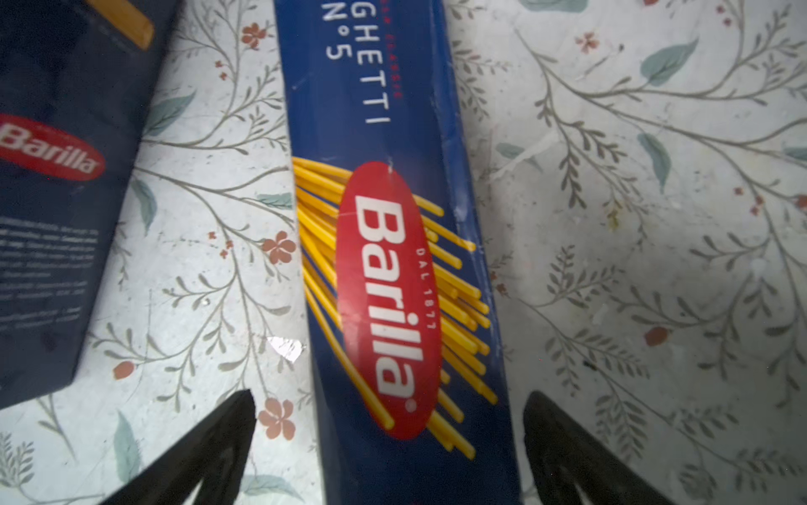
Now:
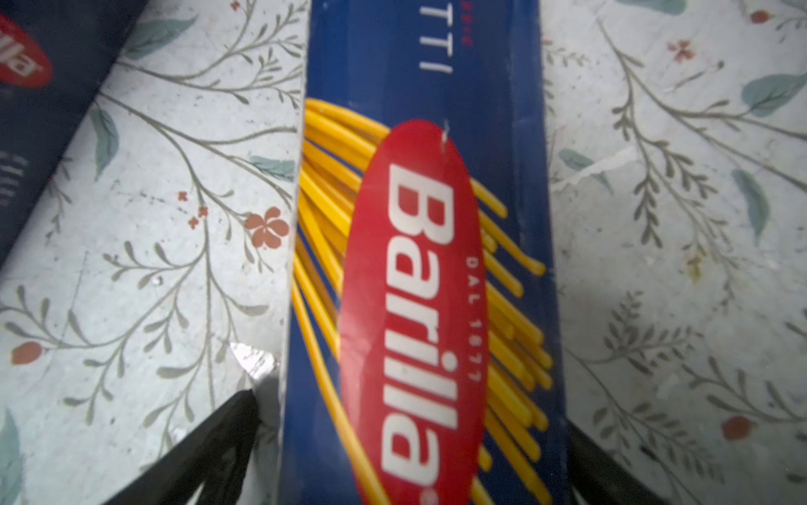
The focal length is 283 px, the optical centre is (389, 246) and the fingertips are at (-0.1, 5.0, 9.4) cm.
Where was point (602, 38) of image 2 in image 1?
[520, 44]
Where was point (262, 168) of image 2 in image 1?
[267, 202]
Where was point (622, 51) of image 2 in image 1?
[538, 52]
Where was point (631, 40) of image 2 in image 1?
[544, 41]
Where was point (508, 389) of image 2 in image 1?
[457, 331]
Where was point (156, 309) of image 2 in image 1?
[209, 322]
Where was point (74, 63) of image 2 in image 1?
[115, 151]
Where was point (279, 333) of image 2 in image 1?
[301, 324]
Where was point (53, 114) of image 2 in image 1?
[108, 193]
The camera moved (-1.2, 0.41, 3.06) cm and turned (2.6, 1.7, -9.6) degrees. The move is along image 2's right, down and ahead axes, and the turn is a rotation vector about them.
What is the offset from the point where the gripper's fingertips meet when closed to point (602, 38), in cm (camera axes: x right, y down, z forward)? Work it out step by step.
Same point in image 1: (520, 44)
Lens distortion: small
Corrected for the turn = (520, 44) rotated by (-2.6, -1.7, 9.6) degrees = (536, 88)
Shift in x = 536 − 602 = -66 px
Pixels from centre = 536 − 389 = 147 px
Depth = (focal length × move right − pixels from centre × move ahead) ÷ shift = (283 × (-1.2) − 147 × 3.06) ÷ (-66) = (-339.6 − 449.82) ÷ (-66) = -789.42 ÷ (-66) = 12.0 cm
Right of the camera ≈ 9.1 cm
Down from the camera ≈ -8.3 cm
From the fingertips = (right, down, depth) − fingertips = (9.1, -8.3, 12.0) − (-0.1, 5.0, 9.4) = (9.2, -13.3, 2.6) cm
Between the fingers? no
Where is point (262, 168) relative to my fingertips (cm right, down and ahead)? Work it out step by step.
Same point in image 1: (267, 202)
Lens distortion: small
Corrected for the turn = (267, 202) rotated by (-2.6, -1.7, 9.6) degrees = (266, 194)
Shift in y = 194 − 168 = 26 px
Pixels from centre = 194 − 246 = -52 px
Depth = (focal length × move down − pixels from centre × move ahead) ÷ shift = (283 × 0.41 − (-52) × 3.06) ÷ 26 = (116.03 − (-159.12)) ÷ 26 = 275.15 ÷ 26 = 10.6 cm
Right of the camera ≈ -4.7 cm
Down from the camera ≈ -2.7 cm
From the fingertips = (right, down, depth) − fingertips = (-4.7, -2.7, 10.6) − (-0.1, 5.0, 9.4) = (-4.6, -7.7, 1.2) cm
Between the fingers? no
